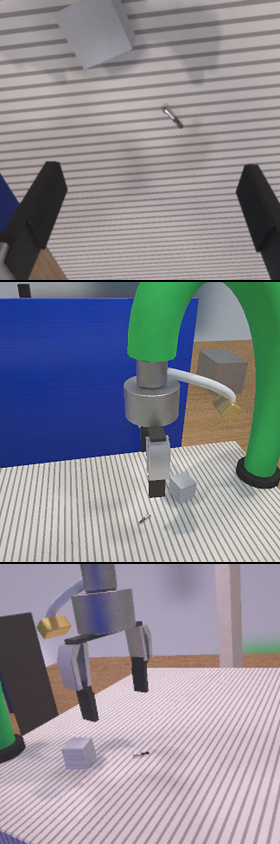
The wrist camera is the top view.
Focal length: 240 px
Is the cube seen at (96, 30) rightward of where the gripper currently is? No
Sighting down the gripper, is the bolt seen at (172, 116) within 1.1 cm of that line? No
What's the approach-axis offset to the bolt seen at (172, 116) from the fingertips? 9.0 cm
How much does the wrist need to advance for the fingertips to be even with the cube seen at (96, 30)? 6.3 cm
